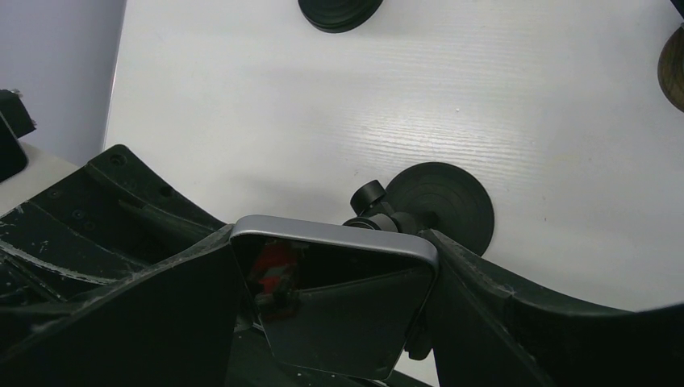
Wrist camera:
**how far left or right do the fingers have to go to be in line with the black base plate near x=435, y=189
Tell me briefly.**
Maybe 96 millimeters to the right.

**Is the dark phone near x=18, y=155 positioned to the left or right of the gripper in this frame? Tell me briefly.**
Confirmed: left.

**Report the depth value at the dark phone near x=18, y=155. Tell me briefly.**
It's 180 millimeters away.

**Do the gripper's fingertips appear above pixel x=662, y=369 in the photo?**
Yes.

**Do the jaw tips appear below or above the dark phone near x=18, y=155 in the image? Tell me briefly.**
In the image, the jaw tips are below the dark phone near x=18, y=155.

